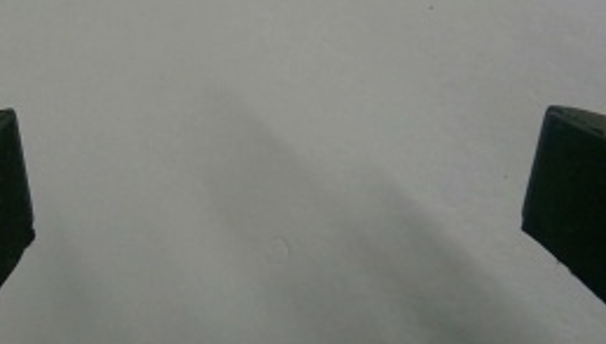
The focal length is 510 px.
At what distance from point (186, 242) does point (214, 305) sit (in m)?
0.02

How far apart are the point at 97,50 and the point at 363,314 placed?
124 mm

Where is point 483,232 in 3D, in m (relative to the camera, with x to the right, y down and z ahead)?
(0.045, 0.015, 0.136)

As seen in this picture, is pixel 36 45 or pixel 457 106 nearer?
pixel 457 106

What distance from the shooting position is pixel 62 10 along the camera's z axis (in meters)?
0.18

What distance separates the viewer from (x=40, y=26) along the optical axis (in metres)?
0.18

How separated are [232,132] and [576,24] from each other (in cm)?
10.6

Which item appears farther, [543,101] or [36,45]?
[36,45]

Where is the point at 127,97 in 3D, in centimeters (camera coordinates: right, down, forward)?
(-5.8, -2.5, 16.3)

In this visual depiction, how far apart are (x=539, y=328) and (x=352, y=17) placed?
0.10 metres

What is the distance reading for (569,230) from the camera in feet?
0.29

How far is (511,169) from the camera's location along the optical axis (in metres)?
0.14

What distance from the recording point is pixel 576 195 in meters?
0.09

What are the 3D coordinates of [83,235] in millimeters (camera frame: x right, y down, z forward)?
(-66, 19, 146)

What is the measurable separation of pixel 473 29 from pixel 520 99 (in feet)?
0.09

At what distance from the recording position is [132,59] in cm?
16.8

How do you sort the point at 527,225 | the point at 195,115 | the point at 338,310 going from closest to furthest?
the point at 527,225 < the point at 338,310 < the point at 195,115

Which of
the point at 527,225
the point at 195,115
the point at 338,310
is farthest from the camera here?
the point at 195,115

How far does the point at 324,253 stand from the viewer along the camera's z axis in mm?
138

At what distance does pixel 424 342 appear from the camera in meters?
0.13

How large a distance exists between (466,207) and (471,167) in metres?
0.01

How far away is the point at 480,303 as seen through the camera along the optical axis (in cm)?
13.0

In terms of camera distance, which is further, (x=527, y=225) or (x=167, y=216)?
(x=167, y=216)
